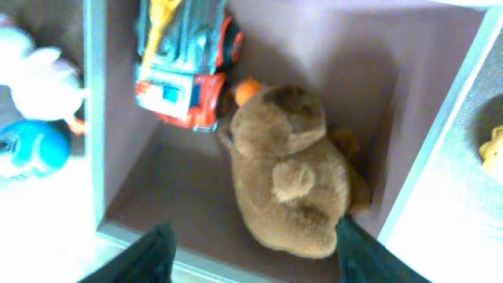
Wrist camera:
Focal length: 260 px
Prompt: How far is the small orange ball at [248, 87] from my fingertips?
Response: Around 4.9 inches.

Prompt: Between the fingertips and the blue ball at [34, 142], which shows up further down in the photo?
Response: The fingertips.

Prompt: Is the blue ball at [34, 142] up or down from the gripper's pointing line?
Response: Down.

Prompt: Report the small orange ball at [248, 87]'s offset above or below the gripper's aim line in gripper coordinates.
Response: Up: 1.1 inches.

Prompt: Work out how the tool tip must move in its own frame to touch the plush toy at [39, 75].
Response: Left: 7.3 inches, up: 1.2 inches and forward: 6.0 inches.

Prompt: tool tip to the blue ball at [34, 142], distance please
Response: Around 9.9 inches.

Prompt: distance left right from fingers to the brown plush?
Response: Right: 1.2 inches.

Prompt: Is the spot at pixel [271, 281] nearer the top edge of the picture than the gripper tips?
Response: No.

